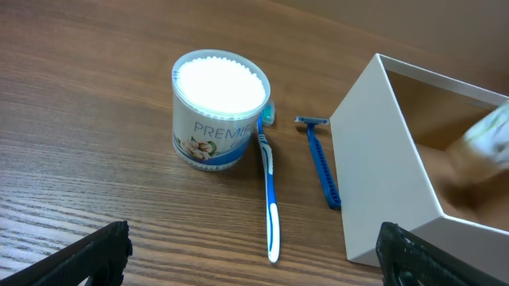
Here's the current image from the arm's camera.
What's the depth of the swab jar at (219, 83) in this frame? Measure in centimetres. It's roughly 21.0 centimetres from the lens.
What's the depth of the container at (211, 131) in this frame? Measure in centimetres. It's roughly 20.1 centimetres from the lens.
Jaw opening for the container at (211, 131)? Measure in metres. It measures about 0.071 metres.
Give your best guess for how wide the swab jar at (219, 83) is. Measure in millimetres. I'd estimate 71 millimetres.
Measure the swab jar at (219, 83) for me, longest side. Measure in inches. My estimate is 4.3 inches.
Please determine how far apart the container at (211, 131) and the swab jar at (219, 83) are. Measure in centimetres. Estimated: 4.1 centimetres.
